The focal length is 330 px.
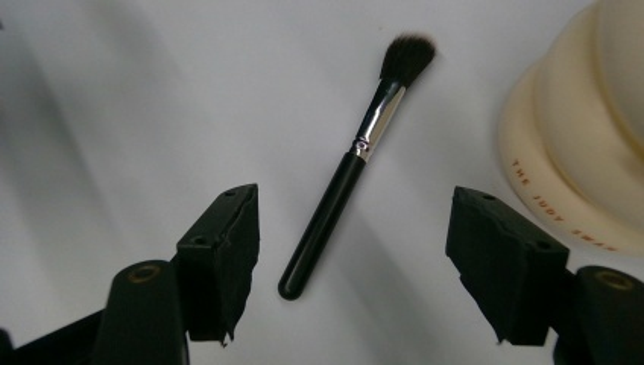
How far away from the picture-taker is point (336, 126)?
0.593ft

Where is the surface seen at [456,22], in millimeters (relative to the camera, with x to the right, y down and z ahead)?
(80, -95, 195)

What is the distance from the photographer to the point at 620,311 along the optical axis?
5.6 cm

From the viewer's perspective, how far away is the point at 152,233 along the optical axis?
171 millimetres

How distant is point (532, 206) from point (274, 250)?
0.399 feet

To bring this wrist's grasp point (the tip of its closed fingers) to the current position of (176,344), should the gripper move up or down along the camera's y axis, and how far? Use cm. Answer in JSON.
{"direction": "down", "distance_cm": 1.7}

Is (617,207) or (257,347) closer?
(617,207)

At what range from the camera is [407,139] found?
17.6 centimetres

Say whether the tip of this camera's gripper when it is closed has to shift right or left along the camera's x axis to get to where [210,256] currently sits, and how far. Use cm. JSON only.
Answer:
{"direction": "left", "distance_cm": 3.1}

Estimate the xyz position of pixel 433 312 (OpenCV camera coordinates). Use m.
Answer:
(0.051, 0.060, 0.151)

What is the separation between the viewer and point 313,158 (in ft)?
0.58

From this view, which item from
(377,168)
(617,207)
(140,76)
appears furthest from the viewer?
(140,76)

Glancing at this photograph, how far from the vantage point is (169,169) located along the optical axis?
18.1cm

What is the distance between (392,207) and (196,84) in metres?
0.13

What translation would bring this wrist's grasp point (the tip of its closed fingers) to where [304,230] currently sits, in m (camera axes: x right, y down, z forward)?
(-0.017, 0.018, 0.054)

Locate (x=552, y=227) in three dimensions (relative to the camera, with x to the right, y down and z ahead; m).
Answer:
(0.104, 0.020, 0.148)

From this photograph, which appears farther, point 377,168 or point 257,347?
point 377,168

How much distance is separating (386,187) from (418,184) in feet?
0.05

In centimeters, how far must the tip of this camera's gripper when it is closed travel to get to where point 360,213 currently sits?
5.6

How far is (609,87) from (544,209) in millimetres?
61

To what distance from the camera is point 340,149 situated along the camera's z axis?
0.18 m

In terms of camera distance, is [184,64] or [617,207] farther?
[184,64]

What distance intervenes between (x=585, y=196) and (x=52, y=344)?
161mm

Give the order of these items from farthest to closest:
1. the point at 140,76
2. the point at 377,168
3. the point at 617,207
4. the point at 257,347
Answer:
the point at 140,76 → the point at 377,168 → the point at 257,347 → the point at 617,207

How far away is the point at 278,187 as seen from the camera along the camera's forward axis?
173 millimetres

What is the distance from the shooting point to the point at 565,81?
114 mm

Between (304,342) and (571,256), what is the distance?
0.13 m
